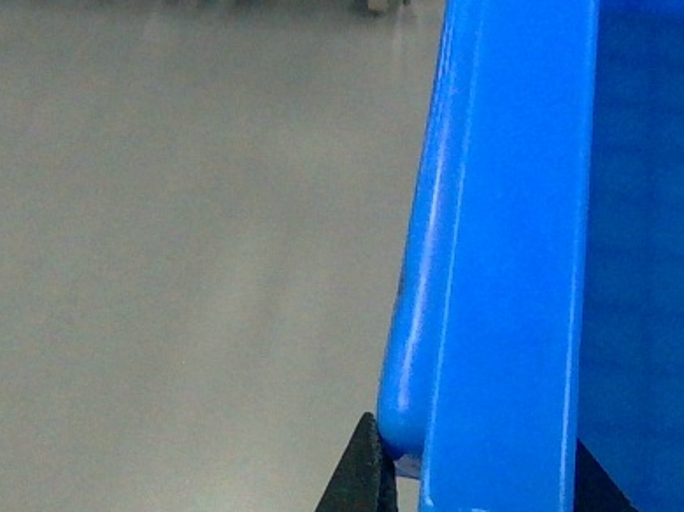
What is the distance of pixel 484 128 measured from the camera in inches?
3.17

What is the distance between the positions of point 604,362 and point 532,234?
0.18 metres

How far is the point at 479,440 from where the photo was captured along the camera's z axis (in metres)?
0.07

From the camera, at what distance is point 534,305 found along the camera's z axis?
7.1 centimetres

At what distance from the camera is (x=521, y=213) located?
7.5cm

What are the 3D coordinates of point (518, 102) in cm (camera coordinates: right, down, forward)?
(2.0, -1.8, 8.1)

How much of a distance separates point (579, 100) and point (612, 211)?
19.5 centimetres

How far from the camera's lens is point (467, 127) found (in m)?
0.08

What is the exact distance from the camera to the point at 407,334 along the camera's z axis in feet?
0.25

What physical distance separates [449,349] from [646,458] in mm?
186

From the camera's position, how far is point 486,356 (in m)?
0.07

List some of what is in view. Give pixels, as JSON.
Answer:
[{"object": "grey floor", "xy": [86, 283]}]

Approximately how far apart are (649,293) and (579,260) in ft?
0.60

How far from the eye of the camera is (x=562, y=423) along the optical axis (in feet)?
0.21

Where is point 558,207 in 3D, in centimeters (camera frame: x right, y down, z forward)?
(2.3, -0.5, 7.5)
